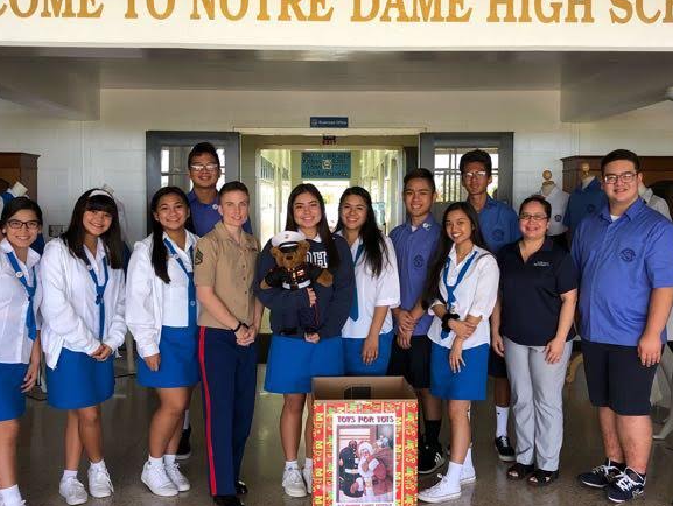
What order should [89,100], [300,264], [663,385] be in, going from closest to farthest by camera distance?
[300,264] < [663,385] < [89,100]

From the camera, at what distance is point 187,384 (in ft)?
11.9

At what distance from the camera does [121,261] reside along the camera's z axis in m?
3.61

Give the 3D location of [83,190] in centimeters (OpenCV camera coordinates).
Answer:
(-264, -65, 769)

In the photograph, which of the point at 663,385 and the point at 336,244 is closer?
the point at 336,244

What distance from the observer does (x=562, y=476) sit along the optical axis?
411 centimetres

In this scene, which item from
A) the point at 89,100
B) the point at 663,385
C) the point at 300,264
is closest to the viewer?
the point at 300,264

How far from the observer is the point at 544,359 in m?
3.79

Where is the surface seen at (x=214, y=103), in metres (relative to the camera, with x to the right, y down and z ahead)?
(-1.26, -1.55, 7.61)

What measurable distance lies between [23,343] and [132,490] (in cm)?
103

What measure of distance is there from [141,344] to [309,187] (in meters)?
1.10

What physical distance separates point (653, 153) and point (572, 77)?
5.43 feet

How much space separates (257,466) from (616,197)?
2.42m

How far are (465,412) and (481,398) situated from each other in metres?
0.10

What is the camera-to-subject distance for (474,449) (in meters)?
4.55

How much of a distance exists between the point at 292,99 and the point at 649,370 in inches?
196

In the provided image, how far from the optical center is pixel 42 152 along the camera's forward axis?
759cm

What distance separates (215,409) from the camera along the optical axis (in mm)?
3527

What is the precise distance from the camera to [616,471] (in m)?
3.87

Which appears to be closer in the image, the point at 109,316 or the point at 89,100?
the point at 109,316

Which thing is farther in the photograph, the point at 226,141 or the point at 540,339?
the point at 226,141

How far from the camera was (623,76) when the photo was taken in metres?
5.99

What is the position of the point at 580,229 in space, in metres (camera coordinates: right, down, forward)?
(1.27, -0.13, 3.87)
